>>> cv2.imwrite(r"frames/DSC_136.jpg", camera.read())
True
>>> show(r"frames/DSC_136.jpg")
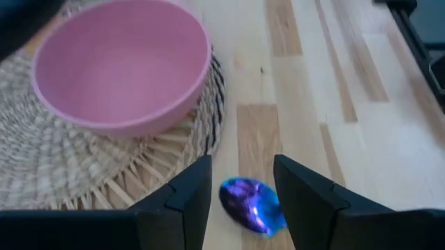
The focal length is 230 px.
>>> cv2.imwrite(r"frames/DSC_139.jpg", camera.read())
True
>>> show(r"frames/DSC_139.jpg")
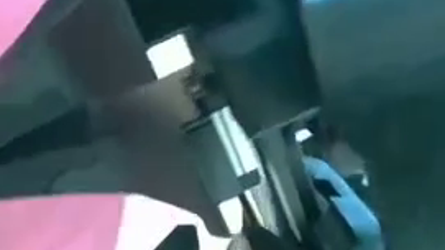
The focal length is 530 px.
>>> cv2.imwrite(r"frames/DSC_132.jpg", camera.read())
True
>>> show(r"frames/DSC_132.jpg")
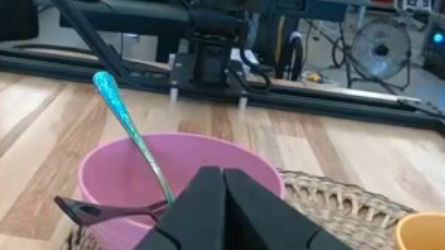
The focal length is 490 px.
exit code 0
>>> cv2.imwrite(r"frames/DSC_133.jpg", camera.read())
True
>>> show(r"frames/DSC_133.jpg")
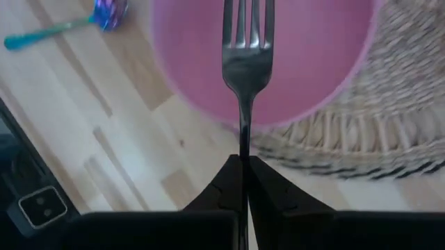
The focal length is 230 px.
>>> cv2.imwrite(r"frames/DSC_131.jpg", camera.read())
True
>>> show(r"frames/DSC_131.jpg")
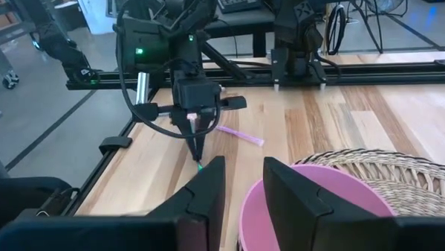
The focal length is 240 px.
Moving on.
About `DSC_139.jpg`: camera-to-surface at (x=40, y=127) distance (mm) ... 116
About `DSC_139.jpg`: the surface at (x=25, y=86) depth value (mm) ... 111
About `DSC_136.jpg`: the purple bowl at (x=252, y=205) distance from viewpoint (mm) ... 186
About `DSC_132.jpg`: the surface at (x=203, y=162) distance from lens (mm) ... 419
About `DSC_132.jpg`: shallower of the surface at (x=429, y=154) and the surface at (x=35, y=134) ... surface at (x=35, y=134)
